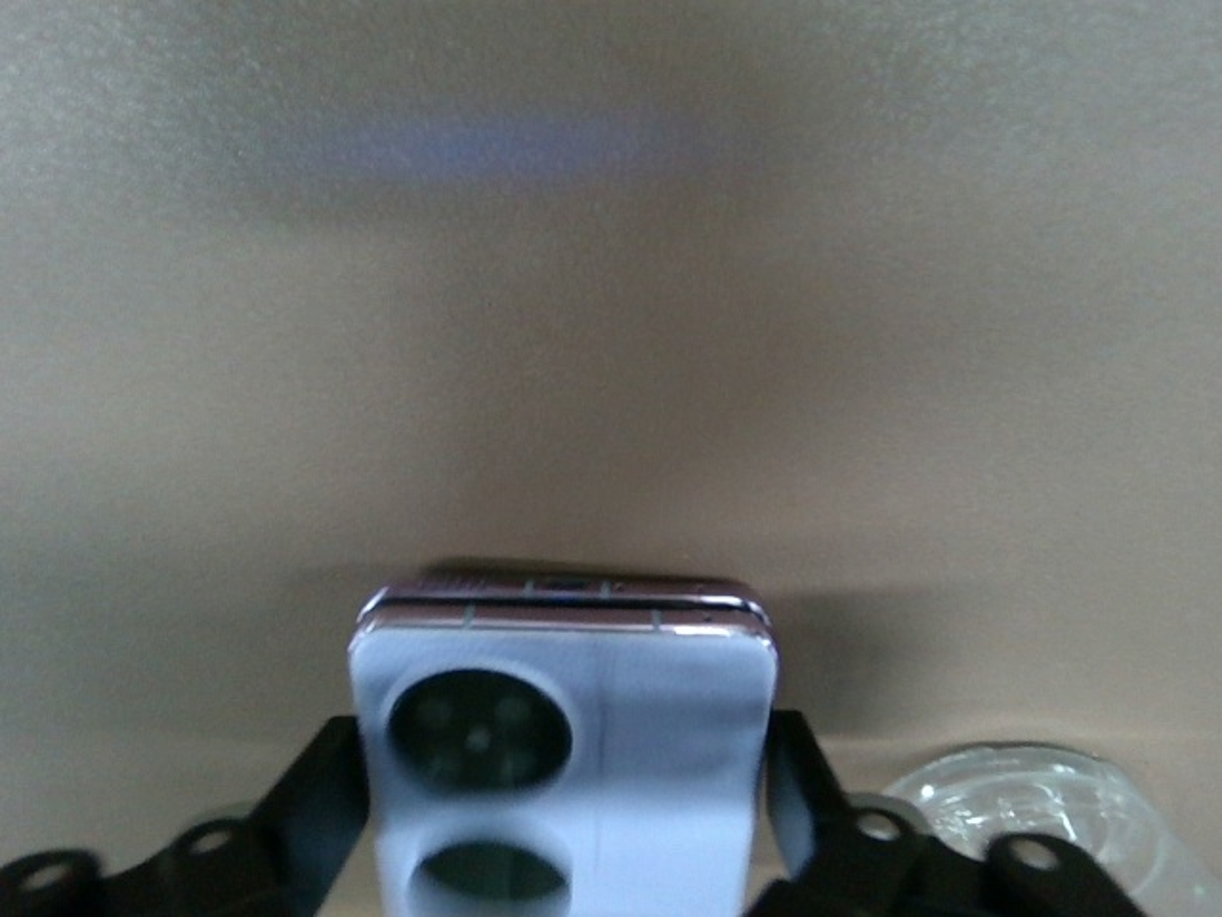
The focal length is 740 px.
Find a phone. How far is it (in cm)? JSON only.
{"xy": [562, 725], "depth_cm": 12.8}
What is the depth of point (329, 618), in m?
0.144
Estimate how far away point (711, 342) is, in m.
0.111
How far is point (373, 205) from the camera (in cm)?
10.5
